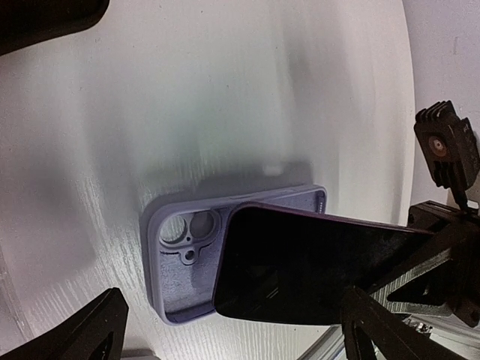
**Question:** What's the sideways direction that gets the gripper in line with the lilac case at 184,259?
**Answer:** left

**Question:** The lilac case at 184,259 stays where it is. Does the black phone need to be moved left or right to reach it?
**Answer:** left

